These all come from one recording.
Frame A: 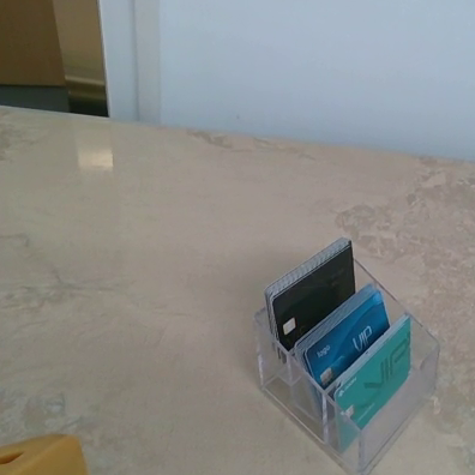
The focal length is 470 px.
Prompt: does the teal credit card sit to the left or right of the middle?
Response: Right

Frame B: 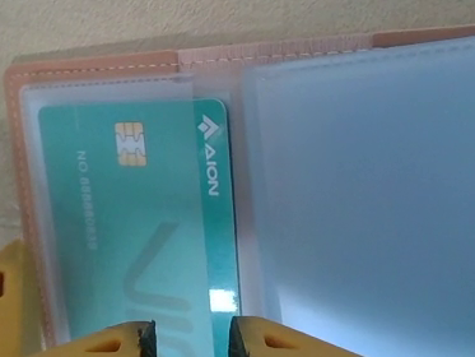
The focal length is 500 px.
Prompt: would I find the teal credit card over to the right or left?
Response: Left

